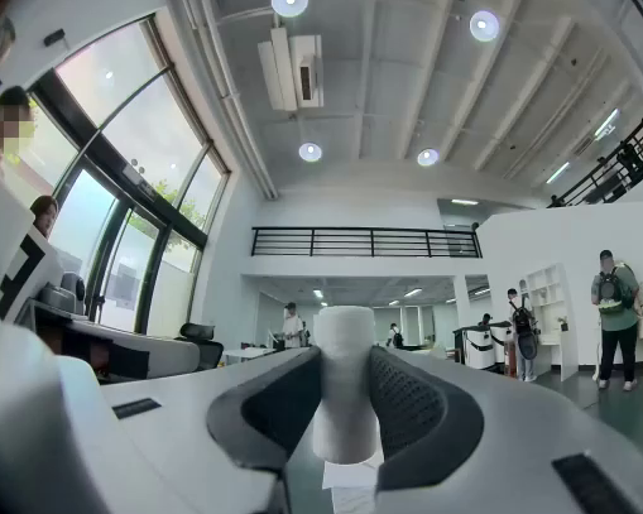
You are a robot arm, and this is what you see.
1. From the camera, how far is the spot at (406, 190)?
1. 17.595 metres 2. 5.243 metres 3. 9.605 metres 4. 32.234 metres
2.
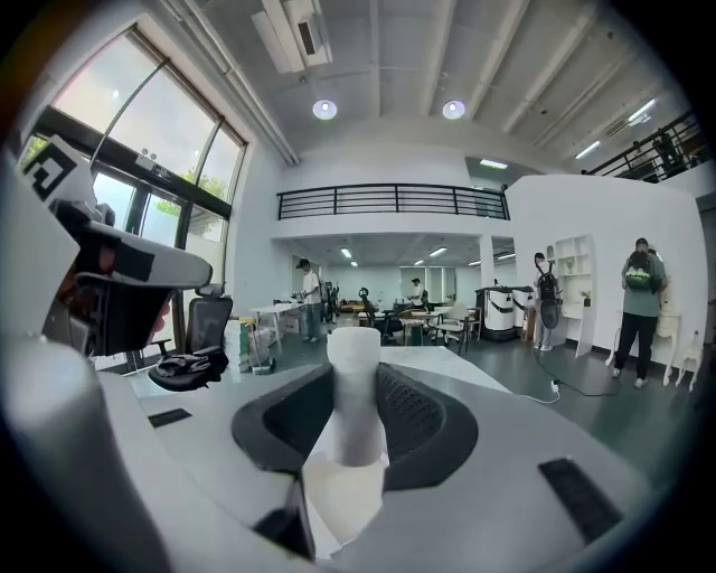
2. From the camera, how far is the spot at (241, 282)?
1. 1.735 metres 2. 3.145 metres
2.
